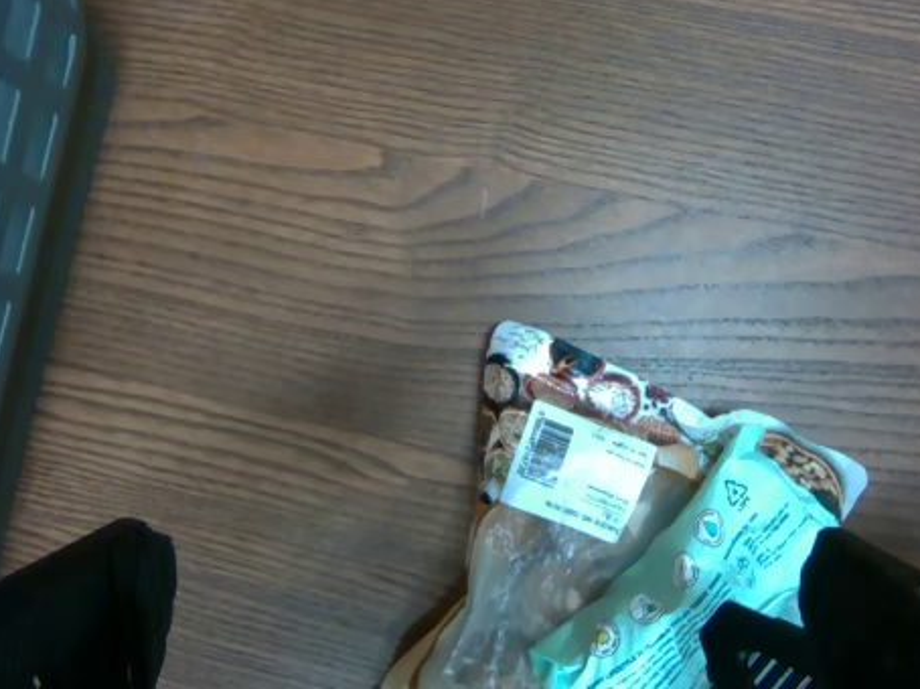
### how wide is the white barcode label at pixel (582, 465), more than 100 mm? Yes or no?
No.

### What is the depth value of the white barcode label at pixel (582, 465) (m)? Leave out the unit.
0.240

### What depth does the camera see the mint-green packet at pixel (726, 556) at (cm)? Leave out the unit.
22.6

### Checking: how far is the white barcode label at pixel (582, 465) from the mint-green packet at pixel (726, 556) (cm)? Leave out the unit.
5.7

